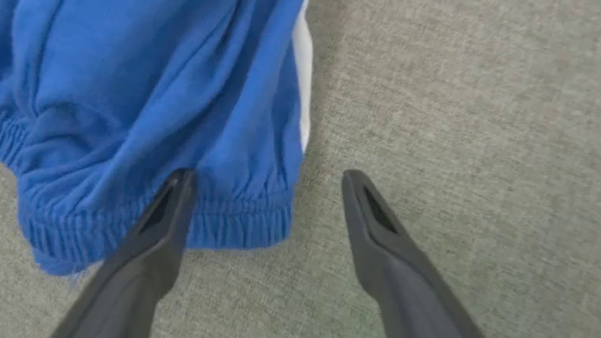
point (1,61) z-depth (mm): 106
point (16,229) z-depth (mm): 144
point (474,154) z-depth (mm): 136
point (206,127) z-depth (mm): 110
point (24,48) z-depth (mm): 88
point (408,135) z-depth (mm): 137
